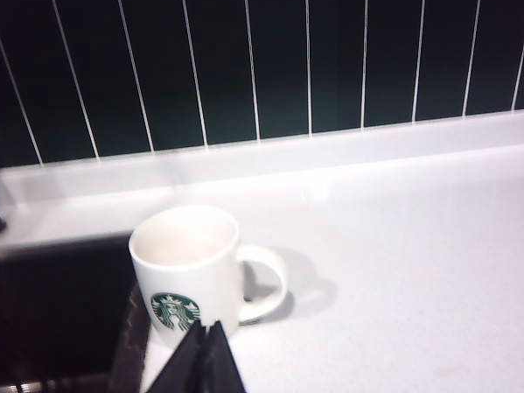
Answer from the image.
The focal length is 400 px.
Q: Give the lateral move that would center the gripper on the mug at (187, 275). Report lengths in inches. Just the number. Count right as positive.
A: -1.5
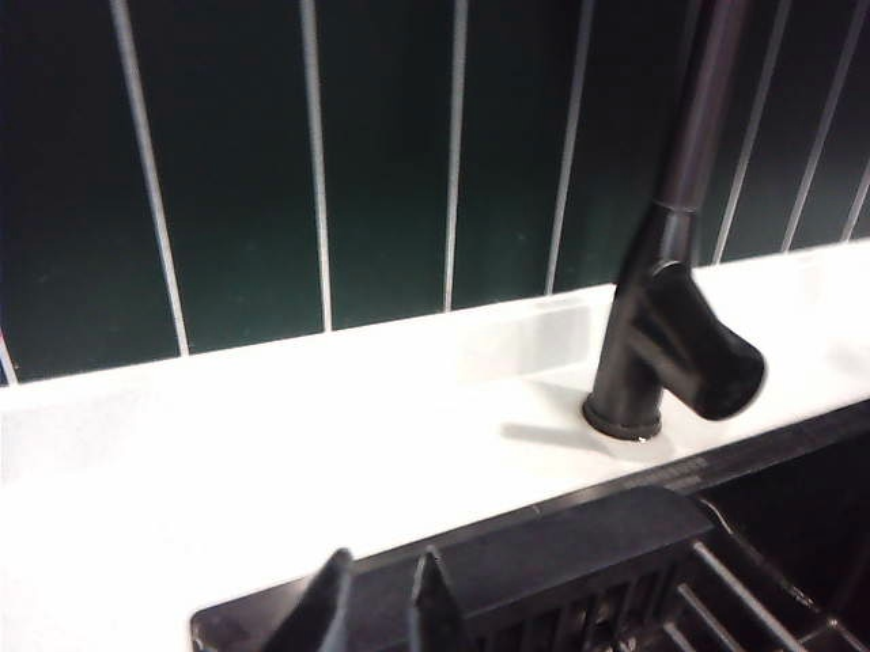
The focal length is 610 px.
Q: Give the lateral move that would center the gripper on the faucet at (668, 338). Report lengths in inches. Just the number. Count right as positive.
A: 4.8
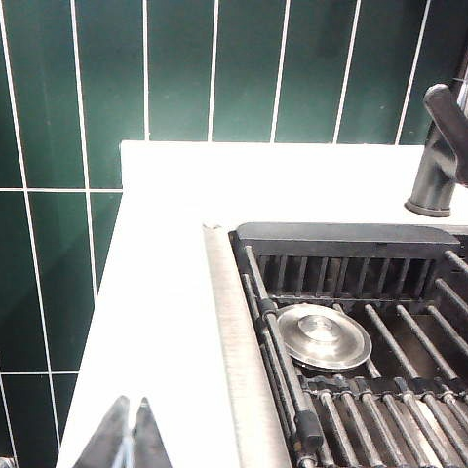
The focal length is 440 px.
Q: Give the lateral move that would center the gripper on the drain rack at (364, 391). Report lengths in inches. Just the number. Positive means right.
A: 6.0
